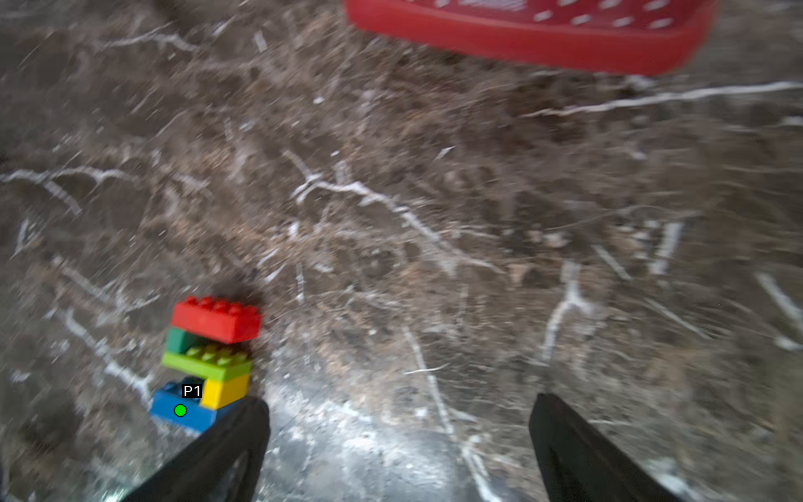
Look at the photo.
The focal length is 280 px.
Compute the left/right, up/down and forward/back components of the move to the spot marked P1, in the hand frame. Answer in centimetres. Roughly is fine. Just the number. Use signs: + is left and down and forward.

+18, +12, +9

